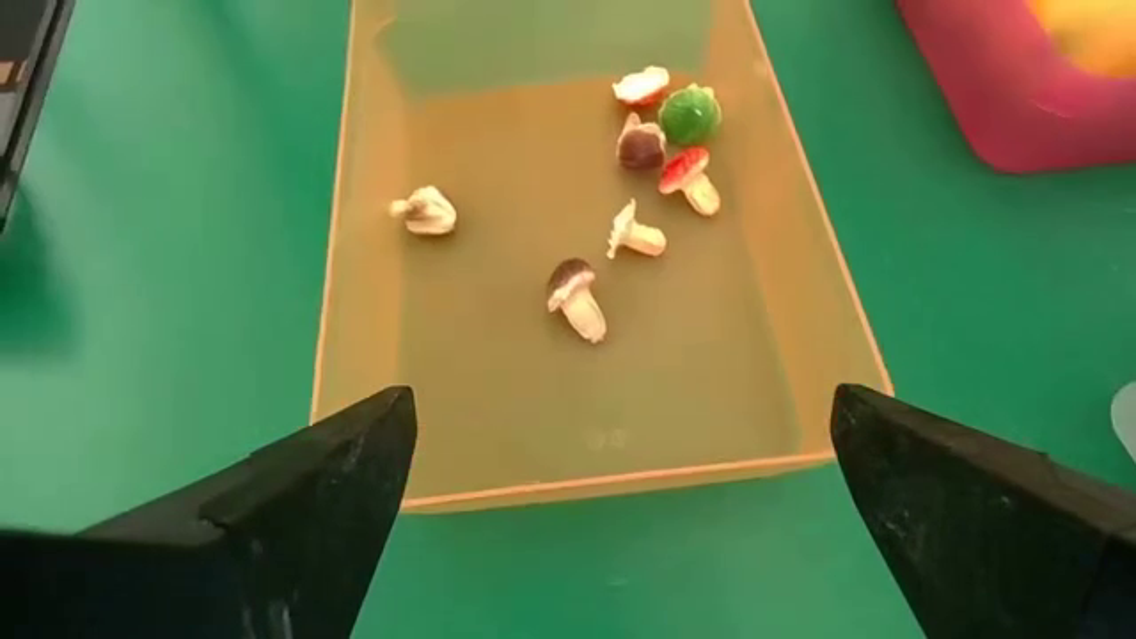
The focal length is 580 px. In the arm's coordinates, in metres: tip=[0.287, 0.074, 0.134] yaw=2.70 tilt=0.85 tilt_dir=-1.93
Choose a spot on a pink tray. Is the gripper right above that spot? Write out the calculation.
Pink tray: pixel (1042, 114)
Where the gripper would land: (625, 525)
Offset right in the picture ≈ 0.194 m
Offset up in the picture ≈ 0.166 m
Picture right, in the arm's axes = (cos(yaw), sin(yaw)) = (cos(2.70), sin(2.70)) = (-0.904, 0.427)
Picture up, in the arm's axes = (-sin(yaw), cos(yaw)) = (-0.427, -0.904)
Move = offset right × picture right + offset up × picture up = 0.194 × (-0.904, 0.427) + 0.166 × (-0.427, -0.904) = (-0.246, -0.067) m
Goal = tip + move = (0.287, 0.074) + (-0.246, -0.067) = (0.041, 0.007) m
Distance to move = √((-0.246)² + (-0.067)²) = 0.255 m
Lined up (within 0.02 m)? 0.255 ≥ 0.02, so no
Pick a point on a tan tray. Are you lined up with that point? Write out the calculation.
Tan tray: pixel (684, 405)
Where the gripper would land: (625, 525)
Offset right in the picture ≈ 0.027 m
Offset up in the picture ≈ 0.048 m
Picture right, in the arm's axes = (cos(yaw), sin(yaw)) = (cos(2.70), sin(2.70)) = (-0.904, 0.427)
Picture up, in the arm's axes = (-sin(yaw), cos(yaw)) = (-0.427, -0.904)
Move = offset right × picture right + offset up × picture up = 0.027 × (-0.904, 0.427) + 0.048 × (-0.427, -0.904) = (-0.045, -0.032) m
Goal = tip + move = (0.287, 0.074) + (-0.045, -0.032) = (0.242, 0.042) m
Distance to move = √((-0.045)² + (-0.032)²) = 0.055 m
Lined up (within 0.02 m)? 0.055 ≥ 0.02, so no
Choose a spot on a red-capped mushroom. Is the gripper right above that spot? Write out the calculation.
Red-capped mushroom: pixel (684, 171)
Where the gripper would land: (625, 525)
Offset right in the picture ≈ 0.036 m
Offset up in the picture ≈ 0.162 m
Picture right, in the arm's axes = (cos(yaw), sin(yaw)) = (cos(2.70), sin(2.70)) = (-0.904, 0.427)
Picture up, in the arm's axes = (-sin(yaw), cos(yaw)) = (-0.427, -0.904)
Move = offset right × picture right + offset up × picture up = 0.036 × (-0.904, 0.427) + 0.162 × (-0.427, -0.904) = (-0.102, -0.131) m
Goal = tip + move = (0.287, 0.074) + (-0.102, -0.131) = (0.185, -0.057) m
Distance to move = √((-0.102)² + (-0.131)²) = 0.166 m
Lined up (within 0.02 m)? 0.166 ≥ 0.02, so no
